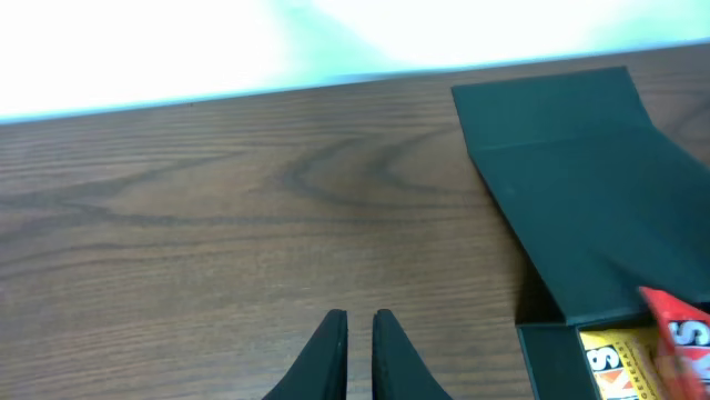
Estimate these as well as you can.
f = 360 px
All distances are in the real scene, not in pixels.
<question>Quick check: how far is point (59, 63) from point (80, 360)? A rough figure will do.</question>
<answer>280 mm</answer>
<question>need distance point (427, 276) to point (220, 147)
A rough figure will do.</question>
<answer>234 mm</answer>
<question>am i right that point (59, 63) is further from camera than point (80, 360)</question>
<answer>yes</answer>
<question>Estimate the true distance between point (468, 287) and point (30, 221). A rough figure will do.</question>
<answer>403 mm</answer>
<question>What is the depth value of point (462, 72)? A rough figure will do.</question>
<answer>391 mm</answer>
